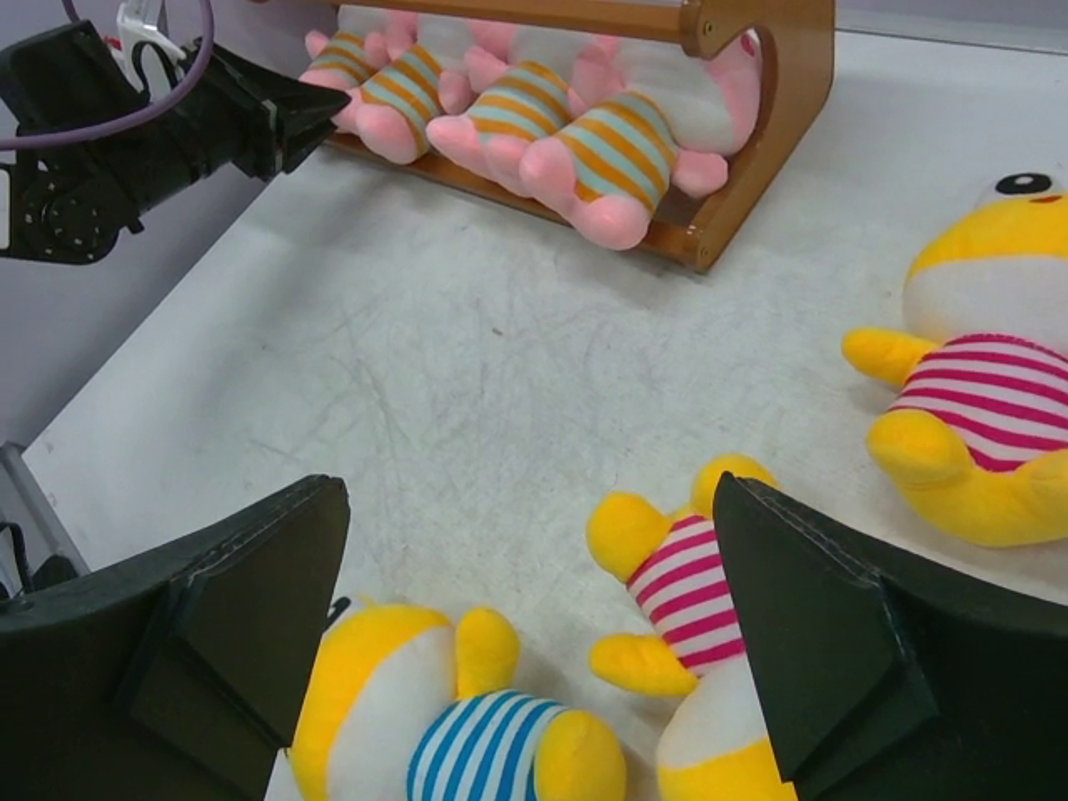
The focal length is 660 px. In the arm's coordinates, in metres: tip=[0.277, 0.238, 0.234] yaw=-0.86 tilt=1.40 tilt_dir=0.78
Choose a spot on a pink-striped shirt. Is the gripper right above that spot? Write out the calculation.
Pink-striped shirt: at (995, 387)
Where the gripper would land: (673, 623)
Error right in the picture ≈ 0.152 m
Error up in the picture ≈ 0.089 m
Picture right, in the arm's axes = (cos(yaw), sin(yaw)) = (cos(-0.86), sin(-0.86)) = (0.652, -0.758)
Picture up, in the arm's axes = (-sin(yaw), cos(yaw)) = (0.758, 0.652)
Move = error right · picture right + error up · picture up = 0.152 · (0.652, -0.758) + 0.089 · (0.758, 0.652) = (0.167, -0.057) m
Goal = tip + move = (0.277, 0.238) + (0.167, -0.057) = (0.444, 0.181) m
Distance to move = √(0.167² + (-0.057)²) = 0.176 m
Lined up (within 0.02 m)? 0.176 ≥ 0.02, so no
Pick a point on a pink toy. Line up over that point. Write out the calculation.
Pink toy: at (680, 112)
Where the gripper would land: (673, 623)
Error right in the picture ≈ 0.040 m
Error up in the picture ≈ 0.306 m
Picture right, in the arm's axes = (cos(yaw), sin(yaw)) = (cos(-0.86), sin(-0.86)) = (0.652, -0.758)
Picture up, in the arm's axes = (-sin(yaw), cos(yaw)) = (0.758, 0.652)
Move = error right · picture right + error up · picture up = 0.040 · (0.652, -0.758) + 0.306 · (0.758, 0.652) = (0.258, 0.169) m
Goal = tip + move = (0.277, 0.238) + (0.258, 0.169) = (0.535, 0.407) m
Distance to move = √(0.258² + 0.169²) = 0.308 m
Lined up already (within 0.02 m)? 0.308 ≥ 0.02, so no
